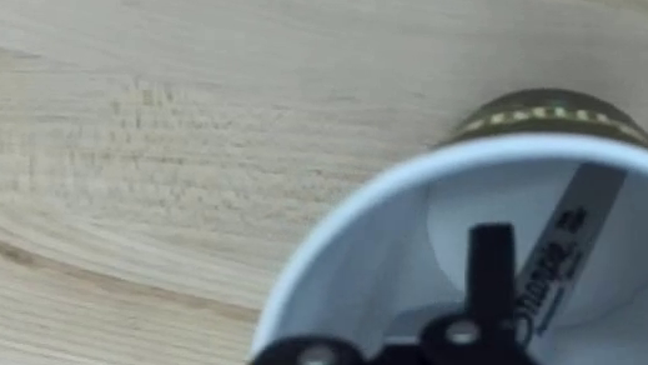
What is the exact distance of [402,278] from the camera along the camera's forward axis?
226 millimetres

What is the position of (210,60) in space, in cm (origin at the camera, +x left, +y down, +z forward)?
(2.7, -3.1, 24.2)

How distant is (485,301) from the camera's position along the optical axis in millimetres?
130

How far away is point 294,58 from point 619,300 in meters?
0.104

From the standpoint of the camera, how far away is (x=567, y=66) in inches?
8.70

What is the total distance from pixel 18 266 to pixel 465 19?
14.0cm

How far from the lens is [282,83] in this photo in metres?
0.240

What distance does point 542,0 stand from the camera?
21.8 centimetres

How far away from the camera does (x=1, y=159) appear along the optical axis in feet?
0.866

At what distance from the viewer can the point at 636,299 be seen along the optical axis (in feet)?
0.738

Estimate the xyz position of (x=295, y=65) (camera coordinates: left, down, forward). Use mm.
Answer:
(6, -29, 237)

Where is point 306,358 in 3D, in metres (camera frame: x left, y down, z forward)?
(0.002, 0.022, 0.116)

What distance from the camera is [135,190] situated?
25.8 centimetres

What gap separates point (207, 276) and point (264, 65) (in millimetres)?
61

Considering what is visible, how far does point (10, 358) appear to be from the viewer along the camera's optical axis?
28.2cm
